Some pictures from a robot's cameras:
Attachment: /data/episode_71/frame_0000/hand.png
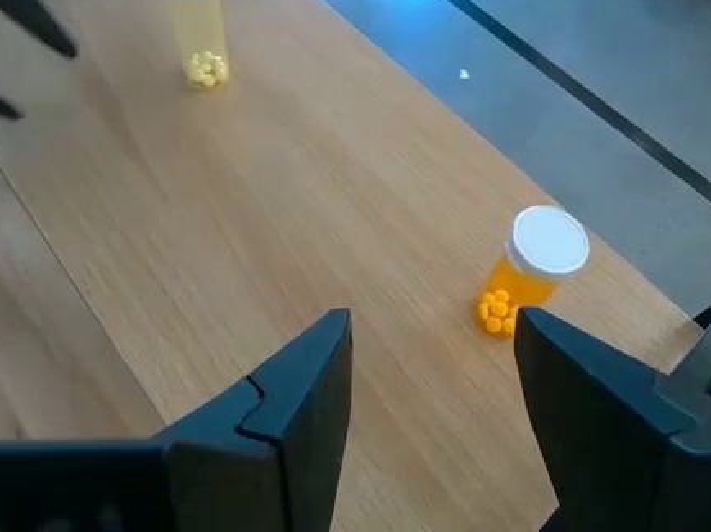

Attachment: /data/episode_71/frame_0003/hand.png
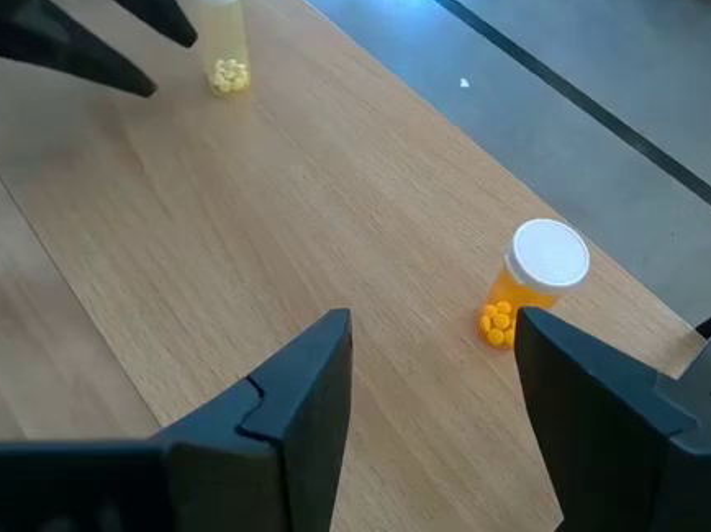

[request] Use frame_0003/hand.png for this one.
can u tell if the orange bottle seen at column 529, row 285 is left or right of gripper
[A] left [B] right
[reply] B
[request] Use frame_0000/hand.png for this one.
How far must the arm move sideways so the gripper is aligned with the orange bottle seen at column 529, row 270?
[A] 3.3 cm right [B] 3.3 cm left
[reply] A
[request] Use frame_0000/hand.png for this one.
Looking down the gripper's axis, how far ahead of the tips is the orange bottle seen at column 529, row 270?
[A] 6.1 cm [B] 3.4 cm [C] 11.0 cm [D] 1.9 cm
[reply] A
